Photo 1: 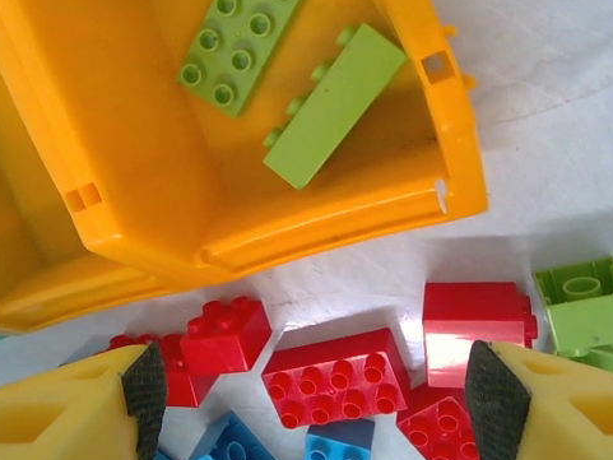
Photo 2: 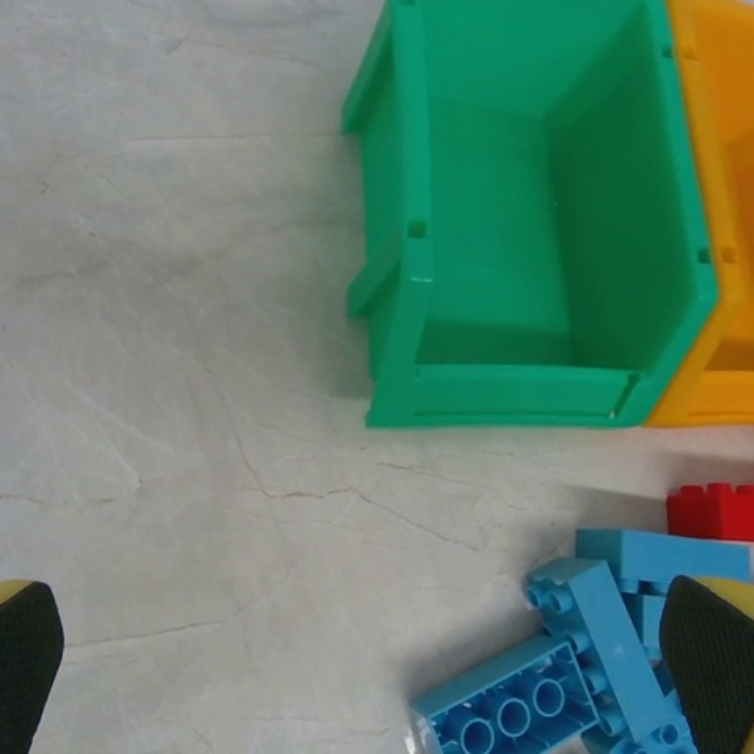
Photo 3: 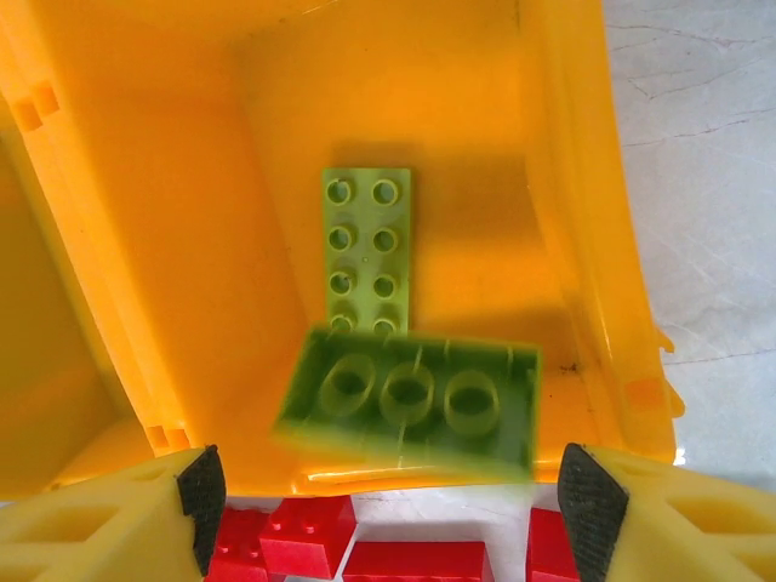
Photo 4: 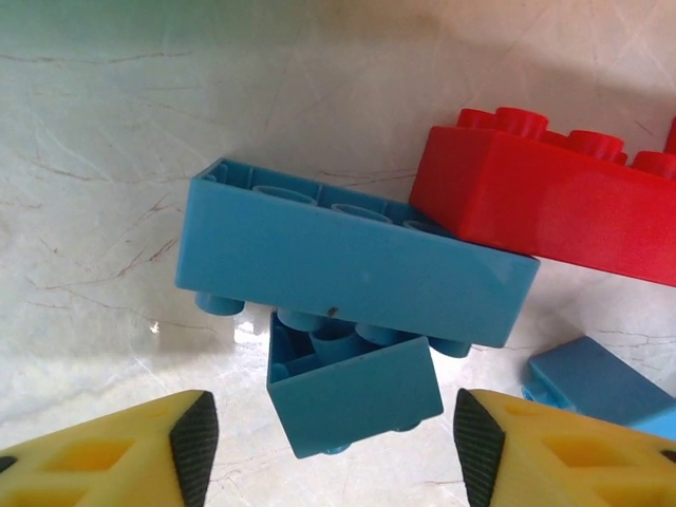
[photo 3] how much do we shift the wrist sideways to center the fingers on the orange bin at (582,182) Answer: right 0.034 metres
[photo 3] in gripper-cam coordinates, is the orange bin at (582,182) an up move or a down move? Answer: up
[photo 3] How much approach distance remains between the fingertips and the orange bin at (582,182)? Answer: approx. 0.017 metres
